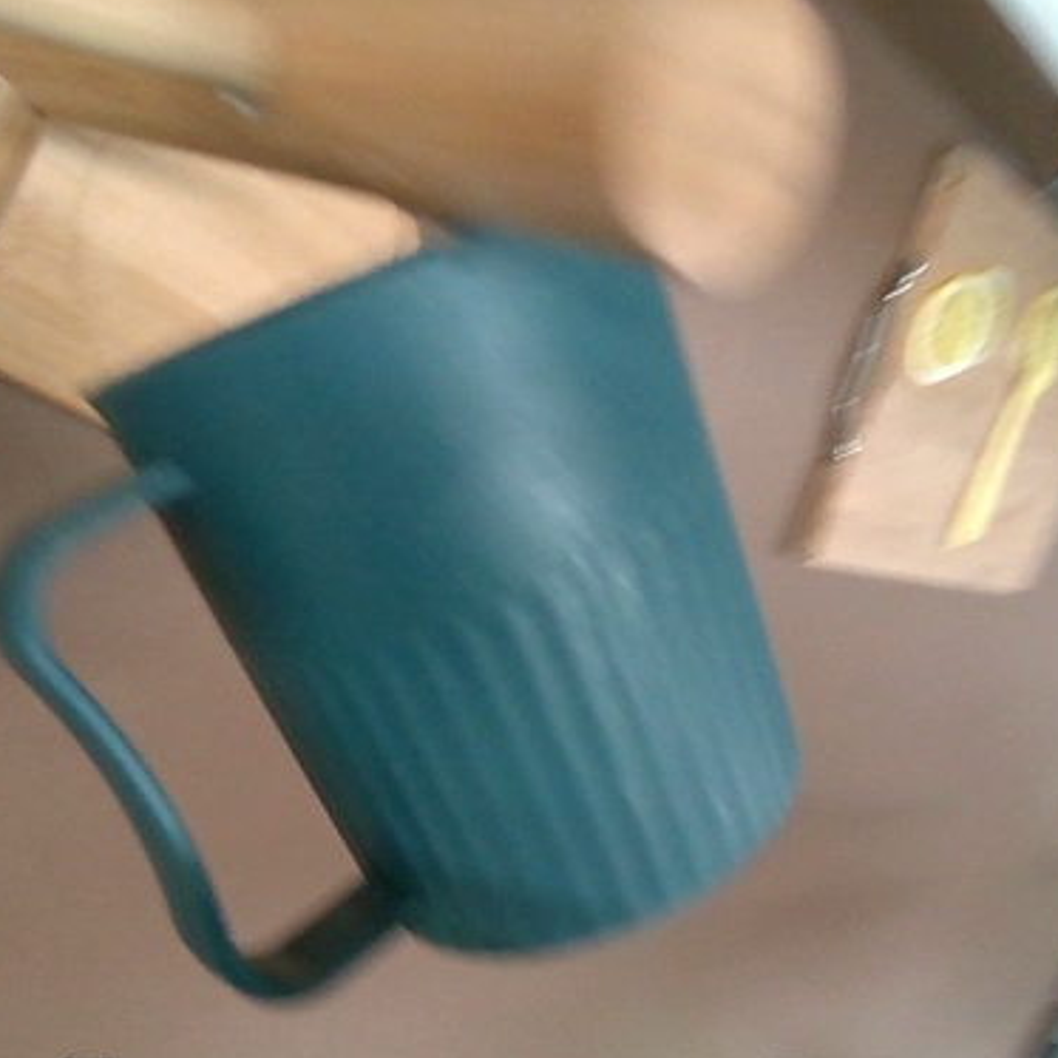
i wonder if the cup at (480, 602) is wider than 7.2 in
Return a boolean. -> False
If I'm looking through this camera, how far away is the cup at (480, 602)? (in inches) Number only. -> 5.6
